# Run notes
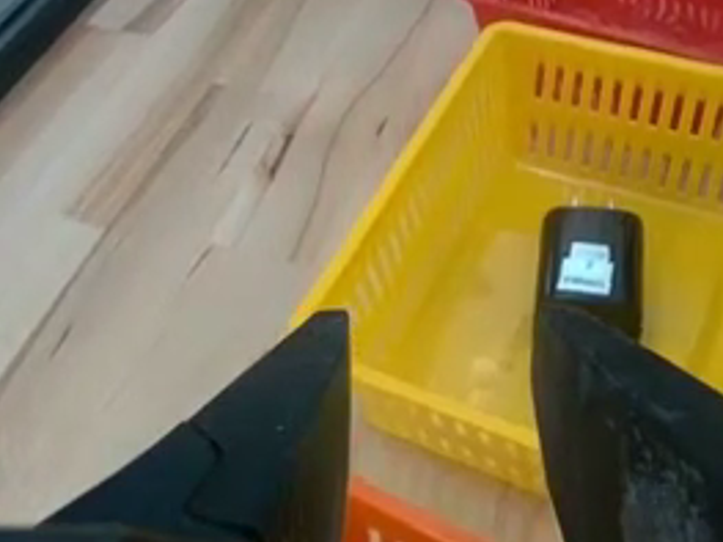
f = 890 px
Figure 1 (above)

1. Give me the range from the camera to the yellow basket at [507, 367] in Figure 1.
29.1 centimeters
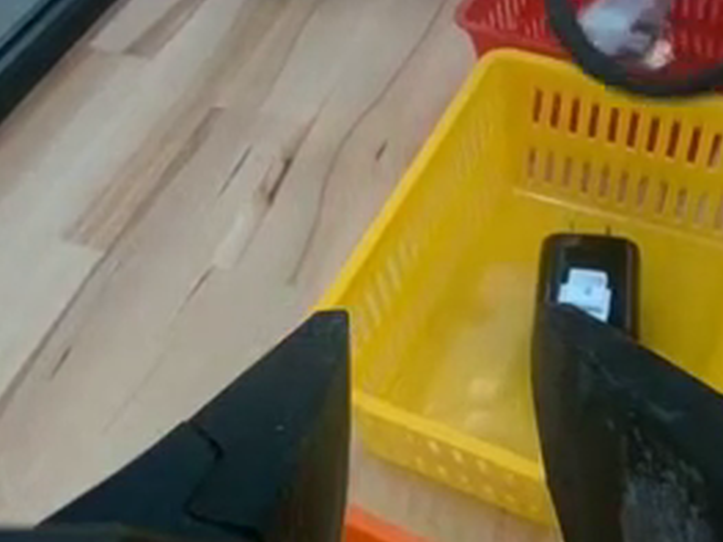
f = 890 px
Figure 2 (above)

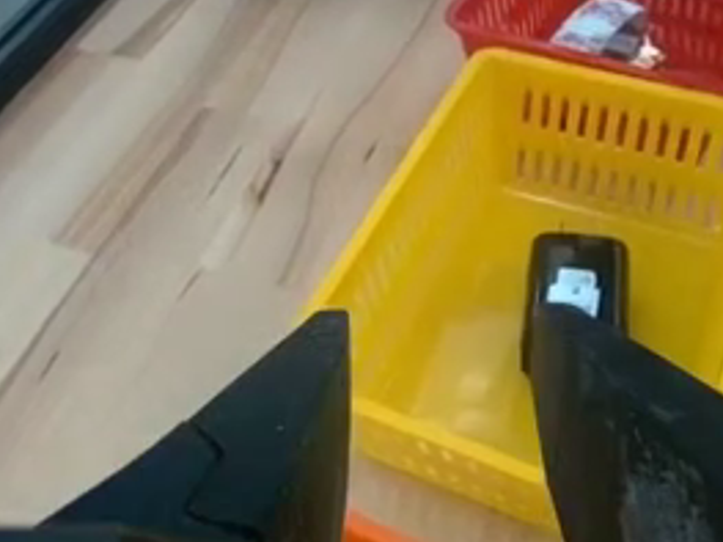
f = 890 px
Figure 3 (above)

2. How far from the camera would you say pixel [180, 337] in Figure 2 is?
32.6 centimeters
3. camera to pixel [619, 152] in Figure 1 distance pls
31.7 centimeters
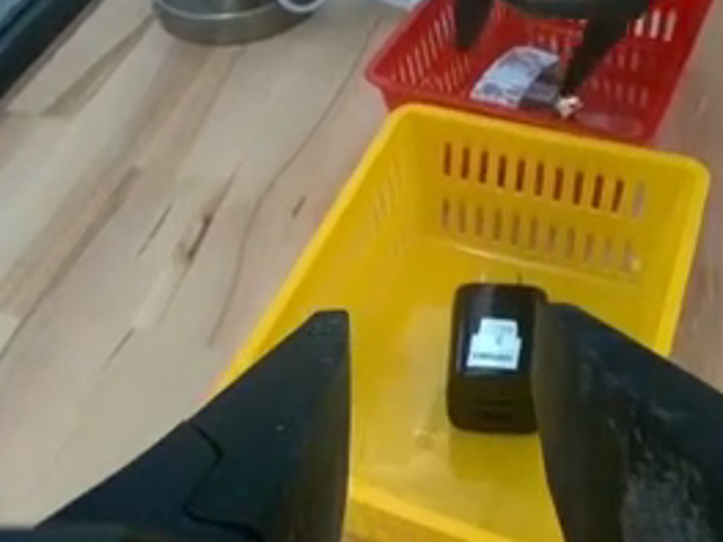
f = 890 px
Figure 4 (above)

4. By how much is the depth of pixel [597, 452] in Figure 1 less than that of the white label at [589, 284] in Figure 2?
19.0 centimeters
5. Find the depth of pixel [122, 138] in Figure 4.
42.3 centimeters
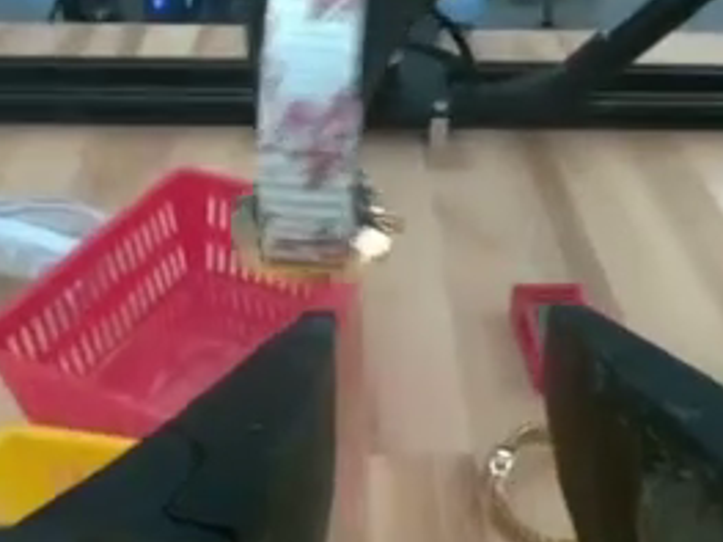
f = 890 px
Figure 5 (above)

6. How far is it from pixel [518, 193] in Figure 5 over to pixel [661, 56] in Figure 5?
24.4 centimeters
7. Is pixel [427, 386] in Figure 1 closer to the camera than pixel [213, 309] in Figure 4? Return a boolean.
true
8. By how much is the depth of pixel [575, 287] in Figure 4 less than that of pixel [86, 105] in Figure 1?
7.3 centimeters
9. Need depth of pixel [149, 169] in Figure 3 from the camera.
38.3 centimeters
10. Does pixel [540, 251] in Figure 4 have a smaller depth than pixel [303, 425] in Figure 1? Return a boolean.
false
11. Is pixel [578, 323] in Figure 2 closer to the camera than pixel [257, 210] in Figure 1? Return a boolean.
true
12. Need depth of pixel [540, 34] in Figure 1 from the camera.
30.2 centimeters
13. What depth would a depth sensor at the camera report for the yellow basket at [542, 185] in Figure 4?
32.0 centimeters
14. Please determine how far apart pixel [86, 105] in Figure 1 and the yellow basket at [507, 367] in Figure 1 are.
23.3 centimeters
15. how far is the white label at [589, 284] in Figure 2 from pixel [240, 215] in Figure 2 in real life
14.8 centimeters
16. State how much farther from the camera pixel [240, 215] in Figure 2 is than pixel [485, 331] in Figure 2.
5.2 centimeters
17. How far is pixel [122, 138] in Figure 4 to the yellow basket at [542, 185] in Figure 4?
21.0 centimeters
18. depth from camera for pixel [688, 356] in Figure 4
31.2 centimeters
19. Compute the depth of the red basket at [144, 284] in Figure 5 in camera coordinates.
43.3 centimeters
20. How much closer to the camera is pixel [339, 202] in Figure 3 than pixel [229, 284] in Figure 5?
9.9 centimeters
